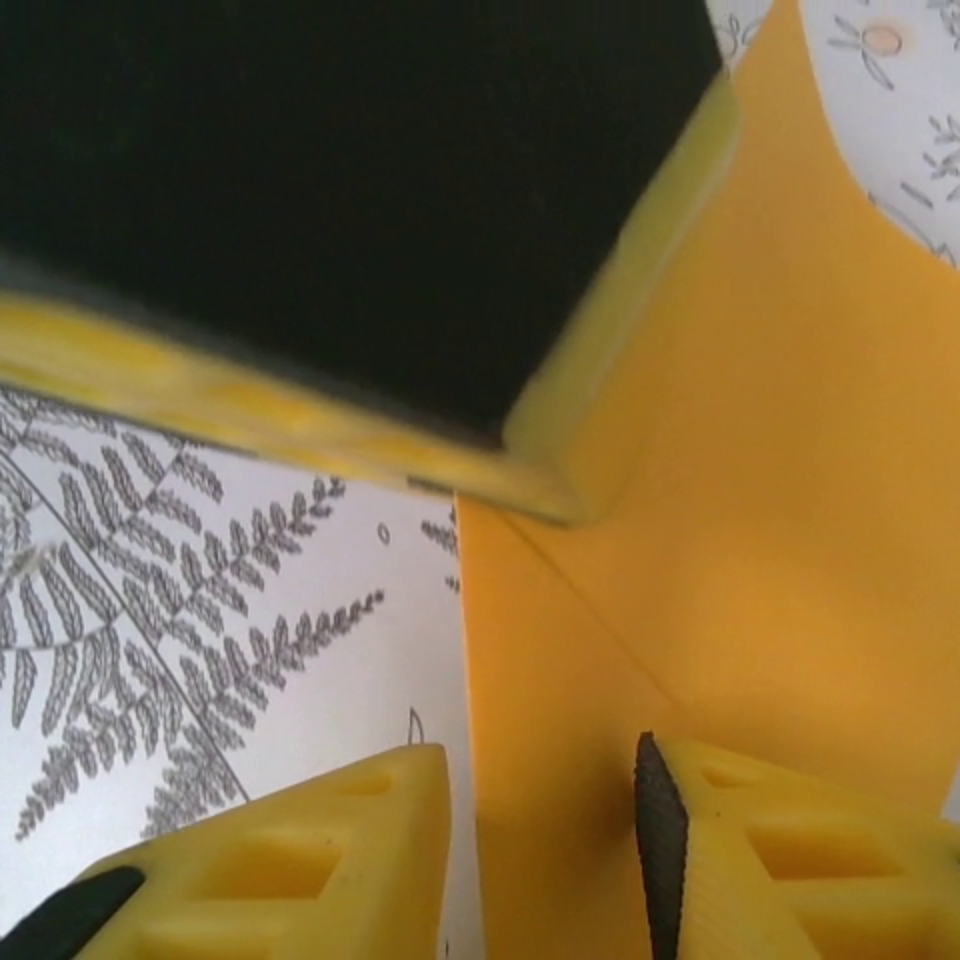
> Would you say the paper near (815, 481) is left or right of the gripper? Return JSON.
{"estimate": "right"}
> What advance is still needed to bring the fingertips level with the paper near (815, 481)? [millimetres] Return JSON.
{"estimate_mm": 46}
